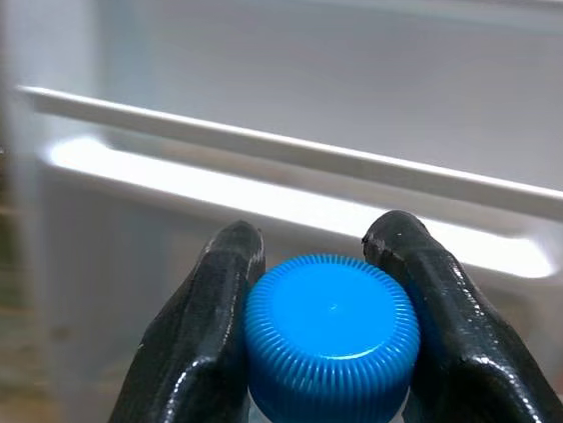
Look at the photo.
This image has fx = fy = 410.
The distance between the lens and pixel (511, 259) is 22.6 cm.
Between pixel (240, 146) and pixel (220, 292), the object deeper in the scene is pixel (240, 146).
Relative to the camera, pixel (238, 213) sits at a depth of 26.7 cm.
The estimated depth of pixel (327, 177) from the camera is 24.8 cm.
